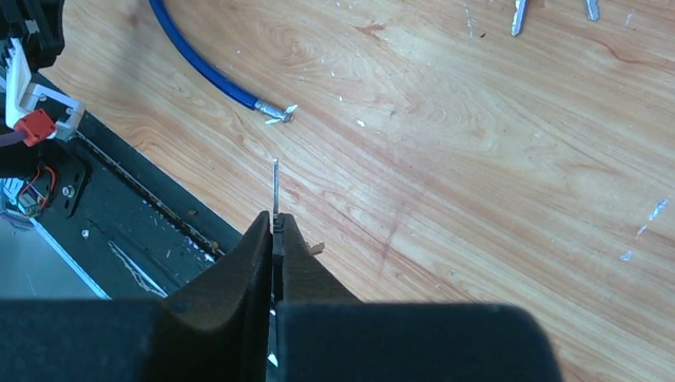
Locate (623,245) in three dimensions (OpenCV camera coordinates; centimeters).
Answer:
(17.1, 3.2, 28.9)

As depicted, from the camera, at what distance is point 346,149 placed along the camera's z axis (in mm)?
356

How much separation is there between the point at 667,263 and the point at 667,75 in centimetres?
10.8

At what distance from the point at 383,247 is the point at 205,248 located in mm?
177

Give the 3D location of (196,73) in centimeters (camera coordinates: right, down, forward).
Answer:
(-13.3, -11.1, 41.2)

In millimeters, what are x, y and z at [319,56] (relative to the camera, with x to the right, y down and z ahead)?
(-15, -109, 361)

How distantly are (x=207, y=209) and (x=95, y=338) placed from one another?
0.409 meters

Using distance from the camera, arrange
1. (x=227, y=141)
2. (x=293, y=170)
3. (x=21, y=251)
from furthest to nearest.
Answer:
(x=21, y=251), (x=227, y=141), (x=293, y=170)

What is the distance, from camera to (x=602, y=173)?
0.291 metres

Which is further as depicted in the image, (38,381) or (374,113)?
(374,113)

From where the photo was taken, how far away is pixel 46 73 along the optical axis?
50.2 centimetres

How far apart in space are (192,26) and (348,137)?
19.3cm

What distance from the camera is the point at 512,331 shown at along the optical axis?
35mm

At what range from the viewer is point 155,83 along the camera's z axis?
17.10 inches

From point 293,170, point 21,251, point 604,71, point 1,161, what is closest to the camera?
point 604,71

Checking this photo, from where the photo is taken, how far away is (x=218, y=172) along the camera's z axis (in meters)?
0.408

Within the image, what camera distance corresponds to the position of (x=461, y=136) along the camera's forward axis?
0.322m

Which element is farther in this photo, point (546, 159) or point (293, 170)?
point (293, 170)

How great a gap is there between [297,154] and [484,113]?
0.481 feet

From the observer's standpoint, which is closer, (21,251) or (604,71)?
(604,71)

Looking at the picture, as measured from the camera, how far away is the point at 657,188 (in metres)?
0.280

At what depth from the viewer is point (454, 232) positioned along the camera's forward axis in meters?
0.329

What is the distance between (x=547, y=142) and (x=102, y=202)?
0.427 m
